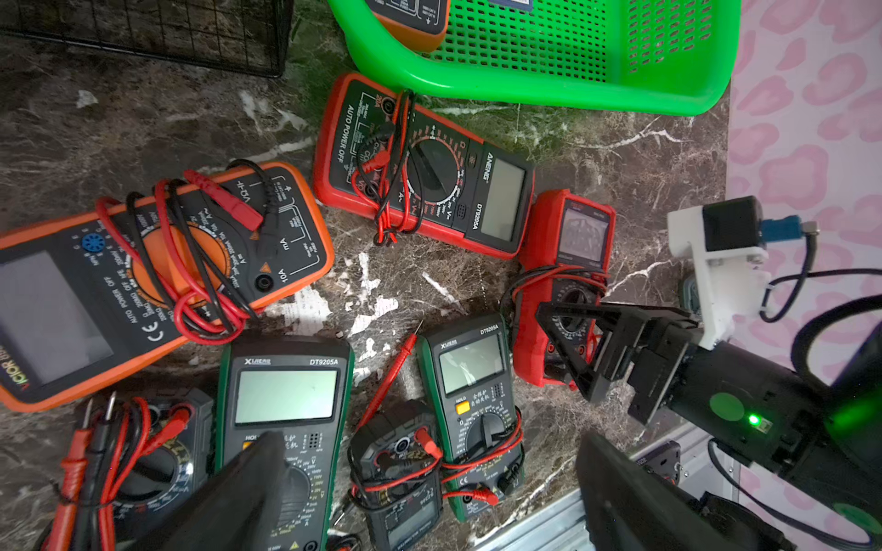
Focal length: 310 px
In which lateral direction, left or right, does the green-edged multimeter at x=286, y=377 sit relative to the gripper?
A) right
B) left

B) left

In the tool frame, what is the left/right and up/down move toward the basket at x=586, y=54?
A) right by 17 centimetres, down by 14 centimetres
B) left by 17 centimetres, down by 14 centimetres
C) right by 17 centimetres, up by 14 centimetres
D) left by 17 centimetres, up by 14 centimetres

C) right by 17 centimetres, up by 14 centimetres

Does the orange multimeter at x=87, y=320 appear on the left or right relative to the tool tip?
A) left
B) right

A) left

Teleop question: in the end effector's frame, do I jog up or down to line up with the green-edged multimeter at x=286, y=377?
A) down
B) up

A) down

